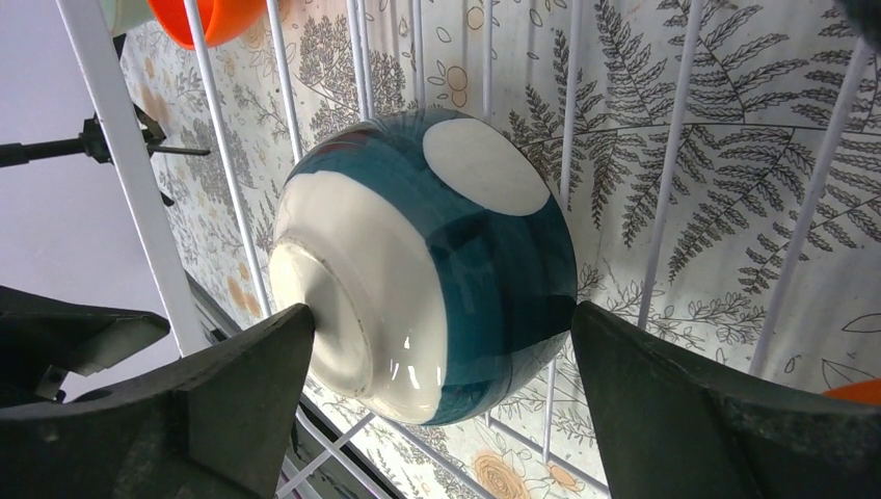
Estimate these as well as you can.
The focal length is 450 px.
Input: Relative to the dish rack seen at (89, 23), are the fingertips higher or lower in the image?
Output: Lower
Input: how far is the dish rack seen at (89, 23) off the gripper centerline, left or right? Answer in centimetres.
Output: Left by 10.9 centimeters
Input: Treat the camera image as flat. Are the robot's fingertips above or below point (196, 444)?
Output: Above
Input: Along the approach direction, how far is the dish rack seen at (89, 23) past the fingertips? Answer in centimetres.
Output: Roughly 6.2 centimeters
